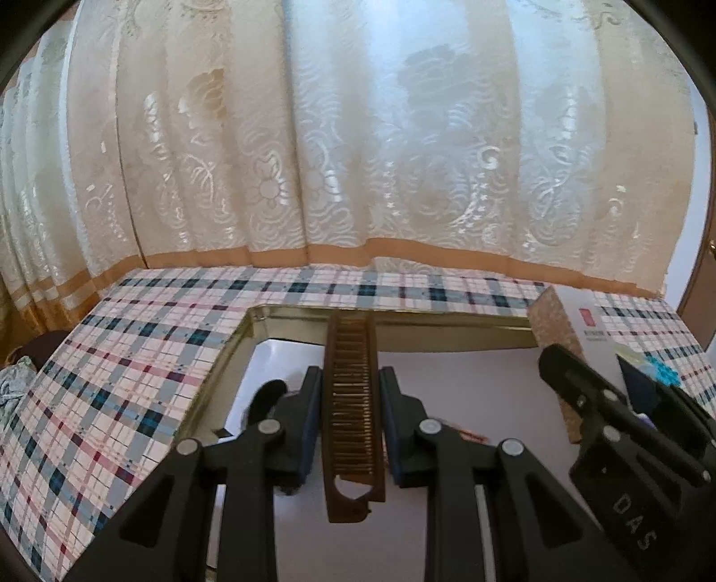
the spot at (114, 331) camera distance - 25.8 cm.
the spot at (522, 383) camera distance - 19.5 cm.
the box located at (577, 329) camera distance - 9.5 cm.
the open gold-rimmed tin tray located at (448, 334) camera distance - 22.2 cm.
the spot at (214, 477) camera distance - 6.3 cm.
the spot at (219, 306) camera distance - 30.3 cm.
